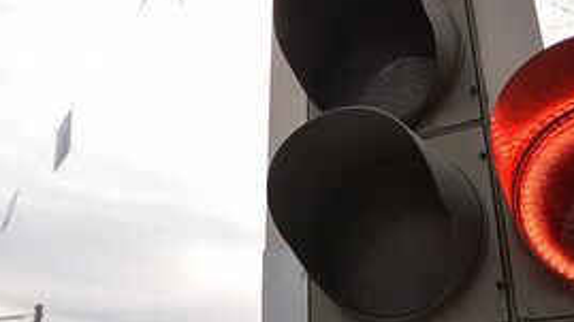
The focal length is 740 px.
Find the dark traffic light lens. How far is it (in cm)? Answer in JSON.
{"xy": [376, 214], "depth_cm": 95.6}
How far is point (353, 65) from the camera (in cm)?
103.7
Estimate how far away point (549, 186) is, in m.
0.898
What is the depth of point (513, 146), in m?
0.906
